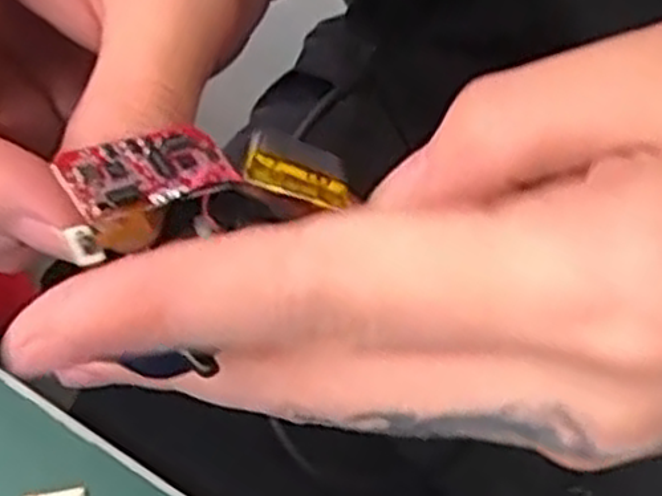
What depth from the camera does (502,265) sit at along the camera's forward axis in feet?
0.399

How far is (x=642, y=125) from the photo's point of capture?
0.481 ft

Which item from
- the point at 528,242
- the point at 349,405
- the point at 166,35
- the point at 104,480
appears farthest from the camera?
the point at 104,480

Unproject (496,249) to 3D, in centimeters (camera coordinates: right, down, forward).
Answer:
(2.2, 0.0, 12.2)

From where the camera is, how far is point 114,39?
7.09 inches

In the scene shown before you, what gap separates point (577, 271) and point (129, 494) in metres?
0.143

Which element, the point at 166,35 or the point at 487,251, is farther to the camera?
the point at 166,35

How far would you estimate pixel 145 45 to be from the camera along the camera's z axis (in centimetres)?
17.6

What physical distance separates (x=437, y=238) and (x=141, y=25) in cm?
8.4

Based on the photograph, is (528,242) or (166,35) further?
(166,35)

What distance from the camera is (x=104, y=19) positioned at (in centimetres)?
18.7

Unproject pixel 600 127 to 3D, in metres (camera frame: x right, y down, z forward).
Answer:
(0.043, -0.019, 0.150)

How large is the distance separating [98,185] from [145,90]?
26 mm

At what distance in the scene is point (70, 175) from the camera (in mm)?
155

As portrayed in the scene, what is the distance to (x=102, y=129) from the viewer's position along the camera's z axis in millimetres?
170

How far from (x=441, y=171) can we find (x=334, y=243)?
46 mm

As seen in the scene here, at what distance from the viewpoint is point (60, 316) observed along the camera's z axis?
0.429 feet

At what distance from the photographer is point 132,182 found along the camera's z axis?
0.523 ft

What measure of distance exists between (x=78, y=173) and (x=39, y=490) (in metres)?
0.104

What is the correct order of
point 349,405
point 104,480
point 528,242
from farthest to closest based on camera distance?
point 104,480, point 349,405, point 528,242

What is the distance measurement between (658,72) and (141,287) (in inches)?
3.38

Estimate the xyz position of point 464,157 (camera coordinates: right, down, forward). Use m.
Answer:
(0.023, -0.016, 0.162)

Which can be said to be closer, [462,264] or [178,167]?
[462,264]
